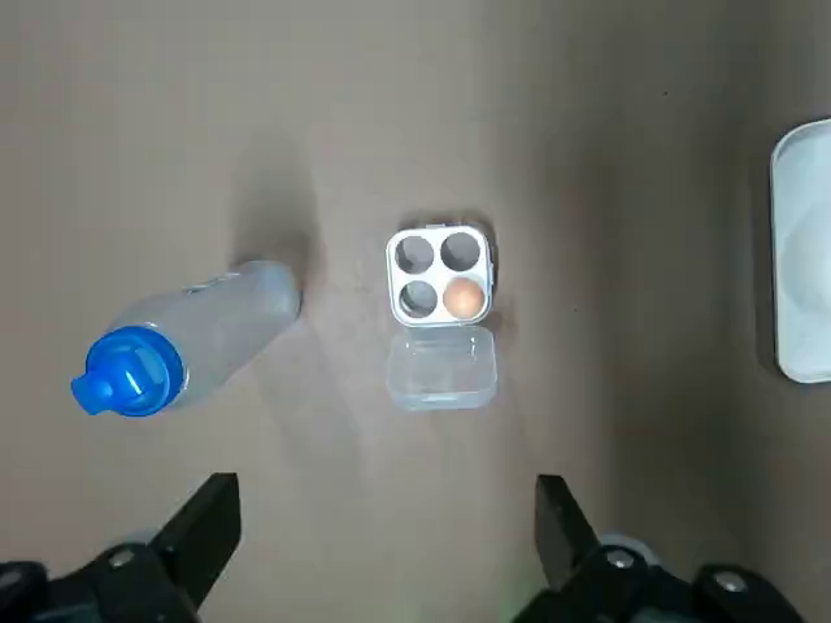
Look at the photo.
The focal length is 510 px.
[request] Say the depth of the brown egg. No need to be exact. Tell me briefly.
[reply] The brown egg sits 511 millimeters from the camera.
[request] In this image, is the brown egg narrower than 20 millimeters?
[reply] no
[request] width of the egg carton? No need to be exact. Tell me briefly.
[reply] To grasp the egg carton, the gripper must open about 107 millimeters.
[request] How much distance lies between the egg carton at (429, 256) and the brown egg at (462, 295), point to point? No need to be exact. Tell me briefly.
[reply] The distance from the egg carton at (429, 256) to the brown egg at (462, 295) is 57 millimeters.
